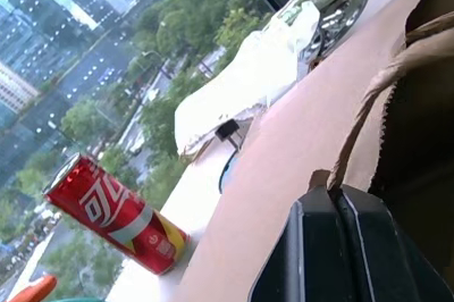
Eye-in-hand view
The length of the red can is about 5.8 in.
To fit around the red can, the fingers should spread 2.1 in.
